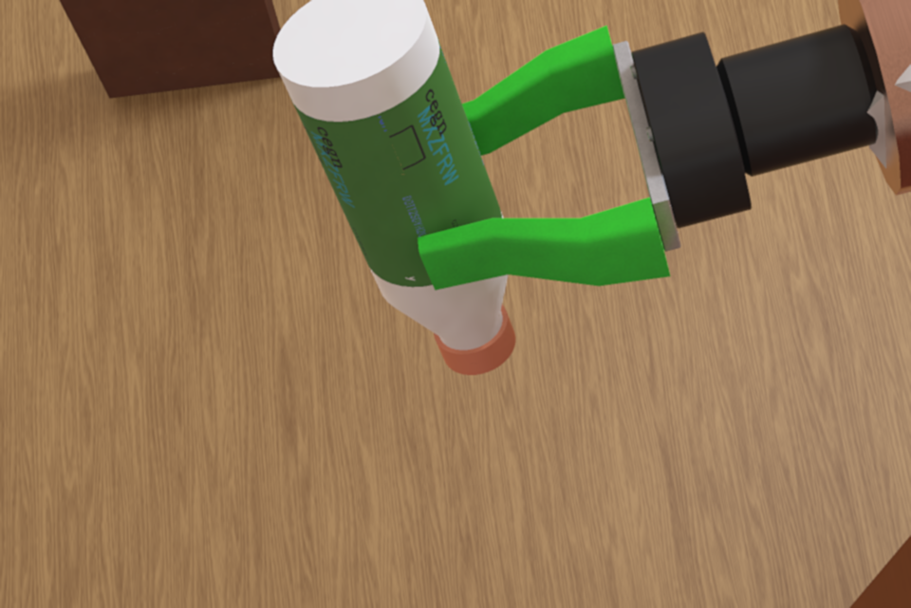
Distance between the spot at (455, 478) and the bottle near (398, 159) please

It's about 3.8 ft.

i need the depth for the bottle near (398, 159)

That's 1.8 ft.

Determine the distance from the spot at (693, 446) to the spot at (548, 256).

I get 3.7 ft.

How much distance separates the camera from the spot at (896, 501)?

I'd estimate 5.4 ft.

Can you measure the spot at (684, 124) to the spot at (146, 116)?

~4.5 ft

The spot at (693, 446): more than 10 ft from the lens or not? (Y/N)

N

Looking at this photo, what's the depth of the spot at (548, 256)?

Maybe 1.9 ft.

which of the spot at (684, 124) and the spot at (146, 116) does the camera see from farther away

That would be the spot at (146, 116).

